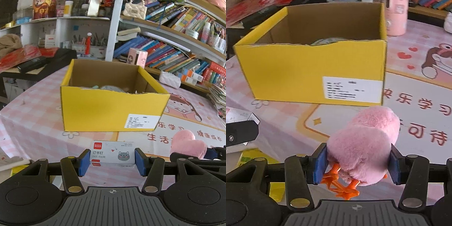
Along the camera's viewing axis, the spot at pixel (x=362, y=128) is 4.9 inches out.
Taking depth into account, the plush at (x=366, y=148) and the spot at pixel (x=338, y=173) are 1.1 inches apart.
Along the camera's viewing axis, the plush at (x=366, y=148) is 4.5 inches out.
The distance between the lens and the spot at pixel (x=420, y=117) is 11.0 inches.
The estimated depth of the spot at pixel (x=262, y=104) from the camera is 13.1 inches.
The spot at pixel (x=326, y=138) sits 10.6 inches from the camera.
